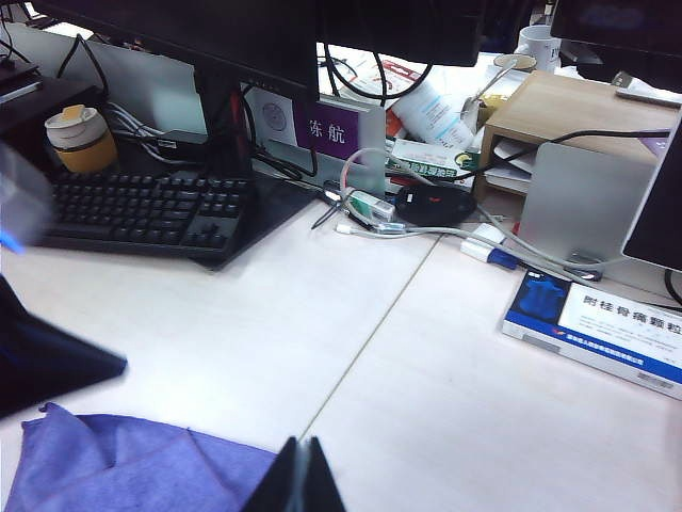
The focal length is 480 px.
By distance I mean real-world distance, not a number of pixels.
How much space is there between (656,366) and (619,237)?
0.507 feet

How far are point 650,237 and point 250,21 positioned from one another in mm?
381

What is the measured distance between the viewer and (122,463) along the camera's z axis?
1.450 feet

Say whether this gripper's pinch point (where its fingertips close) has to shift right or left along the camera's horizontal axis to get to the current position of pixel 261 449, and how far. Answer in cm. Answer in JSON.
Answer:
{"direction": "left", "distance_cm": 7.2}

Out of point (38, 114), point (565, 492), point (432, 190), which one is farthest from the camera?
point (38, 114)

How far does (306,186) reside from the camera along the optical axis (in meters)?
0.769

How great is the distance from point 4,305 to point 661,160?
0.408 metres

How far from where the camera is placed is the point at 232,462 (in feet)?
1.476

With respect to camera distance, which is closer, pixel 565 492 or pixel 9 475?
pixel 565 492

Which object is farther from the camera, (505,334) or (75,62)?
(75,62)

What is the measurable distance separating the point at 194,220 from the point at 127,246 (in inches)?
3.74

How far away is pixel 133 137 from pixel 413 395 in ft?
2.267

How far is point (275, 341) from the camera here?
559mm

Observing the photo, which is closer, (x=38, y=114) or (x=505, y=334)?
(x=505, y=334)

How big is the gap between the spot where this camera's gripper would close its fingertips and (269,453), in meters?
0.393

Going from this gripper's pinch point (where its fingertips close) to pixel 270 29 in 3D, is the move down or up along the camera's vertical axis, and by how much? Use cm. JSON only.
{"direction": "up", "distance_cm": 23.8}

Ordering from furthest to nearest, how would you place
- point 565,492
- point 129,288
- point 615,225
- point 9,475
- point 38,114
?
1. point 38,114
2. point 129,288
3. point 615,225
4. point 9,475
5. point 565,492

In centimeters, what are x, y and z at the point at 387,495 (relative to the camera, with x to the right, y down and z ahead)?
(3.5, 21.1, 42.7)

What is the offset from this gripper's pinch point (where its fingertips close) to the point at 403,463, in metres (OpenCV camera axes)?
(0.061, 0.155, 0.352)

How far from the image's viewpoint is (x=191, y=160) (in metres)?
0.817

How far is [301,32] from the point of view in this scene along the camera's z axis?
41.7 centimetres

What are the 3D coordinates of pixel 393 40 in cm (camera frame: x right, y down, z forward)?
(6.6, -30.2, 68.6)

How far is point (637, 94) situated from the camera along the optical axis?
0.676 meters

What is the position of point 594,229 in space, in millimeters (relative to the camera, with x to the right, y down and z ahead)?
(293, -29, 579)

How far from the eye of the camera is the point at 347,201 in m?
0.721

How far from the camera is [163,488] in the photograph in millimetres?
426

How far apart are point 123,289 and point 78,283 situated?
0.067 m
